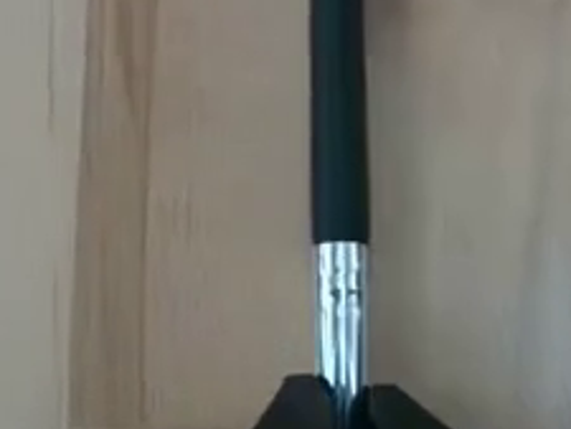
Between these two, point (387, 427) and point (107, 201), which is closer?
point (387, 427)

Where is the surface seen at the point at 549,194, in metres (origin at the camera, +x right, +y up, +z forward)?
(0.032, 0.002, 0.101)

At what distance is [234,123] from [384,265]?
1.07 inches

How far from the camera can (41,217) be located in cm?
11.0

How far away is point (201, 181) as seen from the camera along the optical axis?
10.8 cm

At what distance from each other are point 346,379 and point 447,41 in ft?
0.147

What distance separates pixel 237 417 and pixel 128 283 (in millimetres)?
22

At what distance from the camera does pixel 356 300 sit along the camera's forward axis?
0.098 meters

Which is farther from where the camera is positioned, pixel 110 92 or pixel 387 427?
pixel 110 92

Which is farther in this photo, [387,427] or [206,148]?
[206,148]

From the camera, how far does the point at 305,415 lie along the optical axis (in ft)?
0.306

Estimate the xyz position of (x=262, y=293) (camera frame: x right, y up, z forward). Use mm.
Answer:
(-3, -10, 103)

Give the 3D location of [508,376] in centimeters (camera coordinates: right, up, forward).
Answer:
(2.6, -1.9, 9.7)

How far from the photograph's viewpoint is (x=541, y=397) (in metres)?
0.096

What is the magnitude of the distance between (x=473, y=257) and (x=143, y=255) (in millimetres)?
42

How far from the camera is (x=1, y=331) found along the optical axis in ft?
0.351

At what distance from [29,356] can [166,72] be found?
42 millimetres

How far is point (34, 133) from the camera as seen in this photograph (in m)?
0.112

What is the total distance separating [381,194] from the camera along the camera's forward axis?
10.4 cm

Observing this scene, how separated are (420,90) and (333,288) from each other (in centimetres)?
2.8

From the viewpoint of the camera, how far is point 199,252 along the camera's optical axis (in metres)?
0.105
